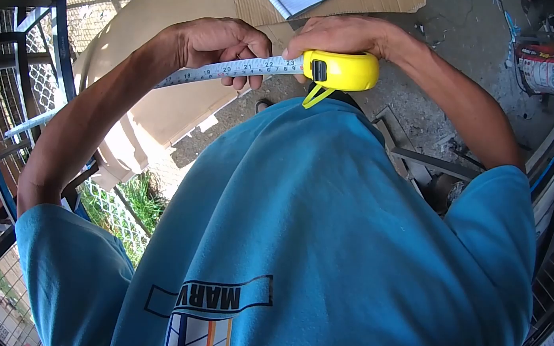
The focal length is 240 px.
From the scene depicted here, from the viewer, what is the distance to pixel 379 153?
14.49 inches

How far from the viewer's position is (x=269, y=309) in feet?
0.487

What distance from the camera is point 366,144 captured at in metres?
0.380

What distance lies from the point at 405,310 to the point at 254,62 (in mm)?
290

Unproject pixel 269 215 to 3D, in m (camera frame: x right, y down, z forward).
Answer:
(-0.007, 0.042, 0.233)

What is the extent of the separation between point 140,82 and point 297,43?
0.565 feet

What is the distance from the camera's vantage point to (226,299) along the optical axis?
0.162 m

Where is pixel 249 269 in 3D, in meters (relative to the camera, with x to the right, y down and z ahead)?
(-0.021, 0.077, 0.183)

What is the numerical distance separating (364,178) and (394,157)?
1117mm

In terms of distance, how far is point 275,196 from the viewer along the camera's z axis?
259mm

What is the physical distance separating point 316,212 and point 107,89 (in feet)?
0.806

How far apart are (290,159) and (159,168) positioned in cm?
135.2

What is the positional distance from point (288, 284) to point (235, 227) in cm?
7.8

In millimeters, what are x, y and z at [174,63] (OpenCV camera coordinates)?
(-113, -120, 231)

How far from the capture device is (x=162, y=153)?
1398 millimetres

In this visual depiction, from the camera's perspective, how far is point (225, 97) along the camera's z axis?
0.557 metres

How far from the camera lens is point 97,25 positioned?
3.261 ft

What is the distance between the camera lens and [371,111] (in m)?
1.256
